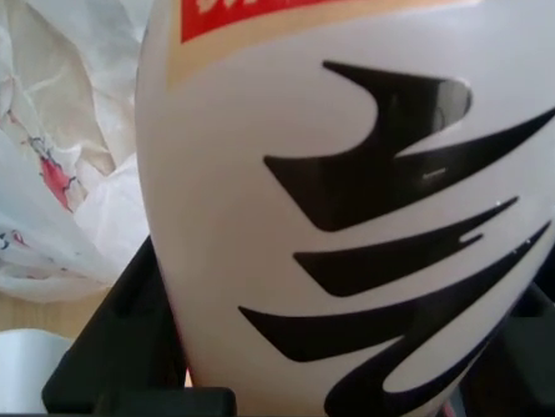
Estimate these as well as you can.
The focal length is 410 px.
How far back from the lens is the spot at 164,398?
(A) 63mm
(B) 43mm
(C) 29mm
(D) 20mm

(A)

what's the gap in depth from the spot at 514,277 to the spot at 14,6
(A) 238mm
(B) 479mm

(A)

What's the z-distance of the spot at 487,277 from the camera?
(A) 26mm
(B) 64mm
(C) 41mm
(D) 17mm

(B)

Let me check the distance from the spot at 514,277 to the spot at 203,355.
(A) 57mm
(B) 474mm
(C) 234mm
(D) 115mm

(A)

